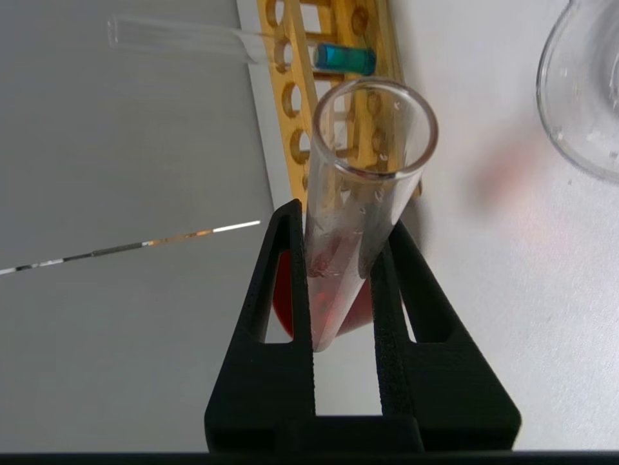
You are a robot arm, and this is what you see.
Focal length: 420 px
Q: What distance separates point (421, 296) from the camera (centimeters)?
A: 9.6cm.
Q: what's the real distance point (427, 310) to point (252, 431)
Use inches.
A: 1.8in.
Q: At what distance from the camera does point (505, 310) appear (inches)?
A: 10.3in.
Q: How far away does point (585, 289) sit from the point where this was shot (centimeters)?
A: 22.1cm.
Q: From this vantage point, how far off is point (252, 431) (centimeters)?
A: 6.7cm.
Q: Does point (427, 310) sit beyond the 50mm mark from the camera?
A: Yes.
